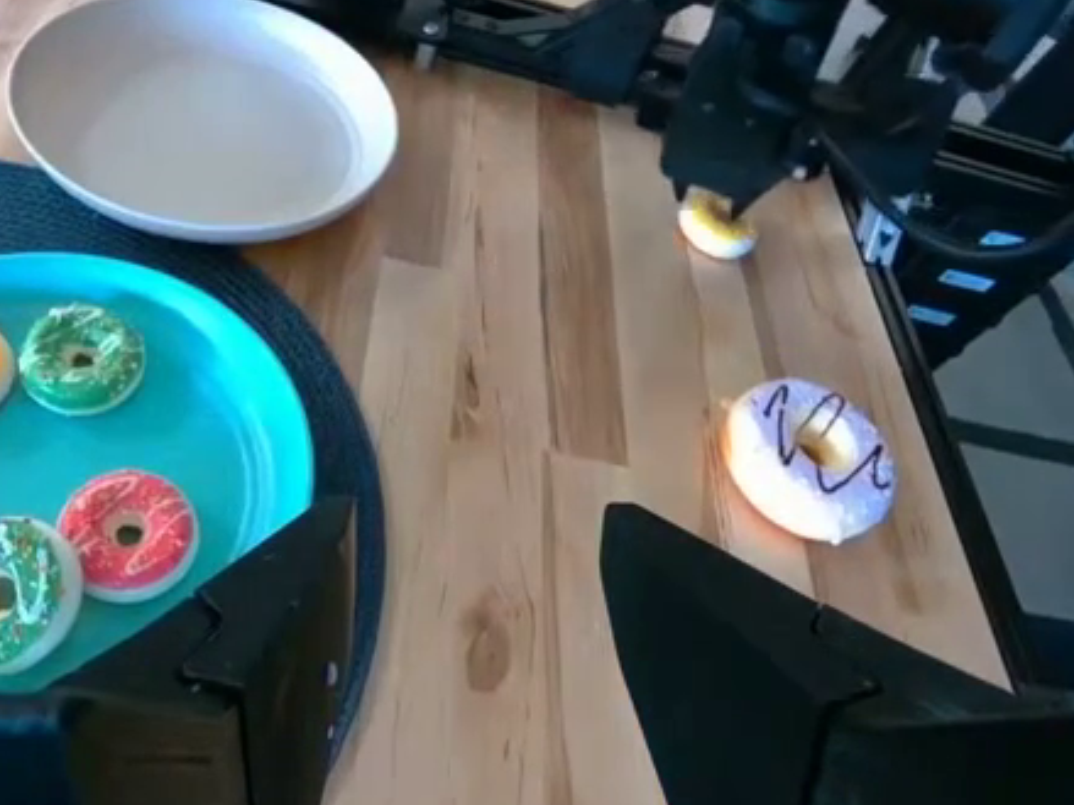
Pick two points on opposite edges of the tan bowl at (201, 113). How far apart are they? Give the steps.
True size ≈ 19.9 cm
Opposite edges: (8, 116), (397, 116)
Apparent size = 397 − 8 = 389 px
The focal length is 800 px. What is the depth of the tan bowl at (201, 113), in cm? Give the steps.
Distance from the camera = focal length × true size / apparent size = 800 × 19.9 / 389 = 40.9 cm
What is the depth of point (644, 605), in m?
0.092
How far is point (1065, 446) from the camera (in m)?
1.962
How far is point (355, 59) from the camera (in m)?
0.468
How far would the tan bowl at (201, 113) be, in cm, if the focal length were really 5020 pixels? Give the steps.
Distance from the camera = focal length × true size / apparent size = 5020 × 19.9 / 389 = 256.8 cm
